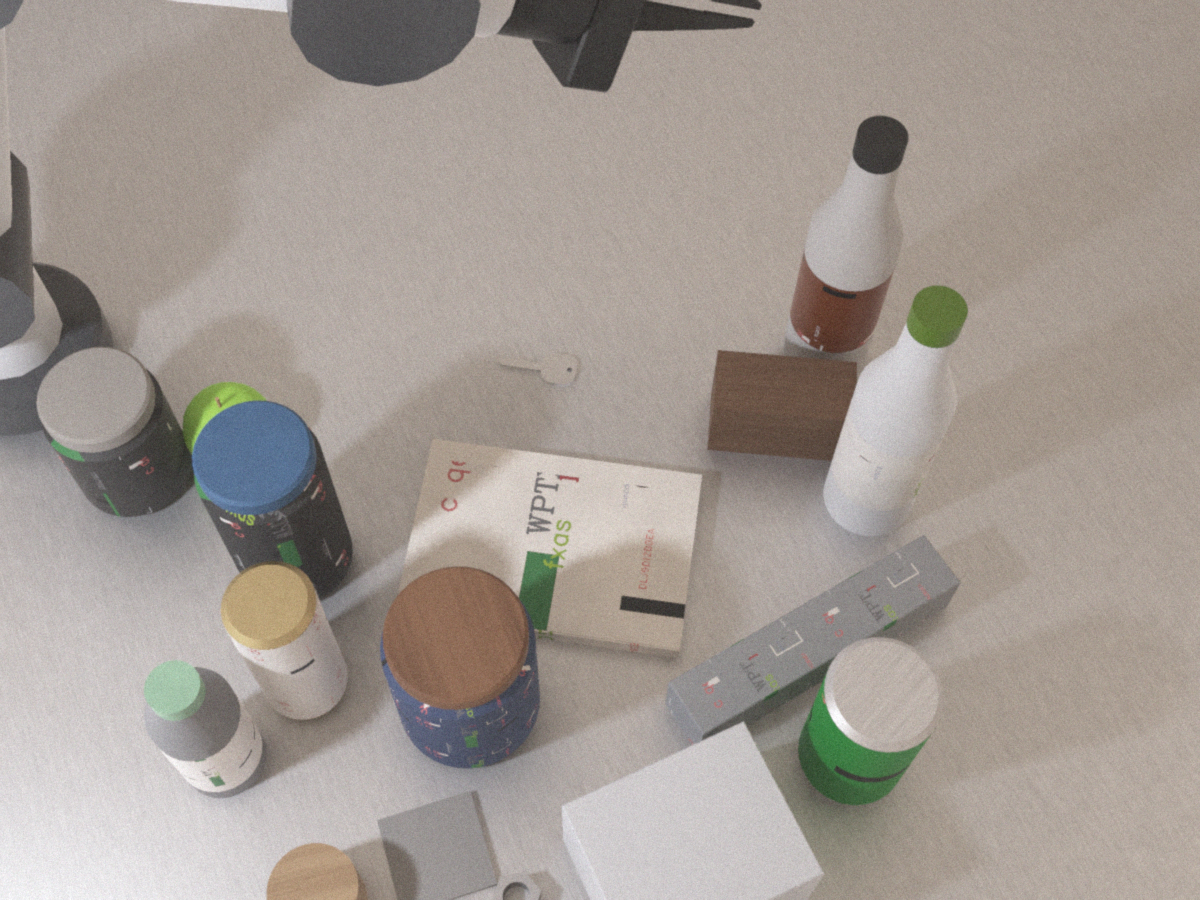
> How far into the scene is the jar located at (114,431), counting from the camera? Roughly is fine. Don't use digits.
ninety centimetres
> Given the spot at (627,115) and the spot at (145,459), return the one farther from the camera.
the spot at (627,115)
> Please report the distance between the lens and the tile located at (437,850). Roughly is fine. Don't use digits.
eighty-eight centimetres
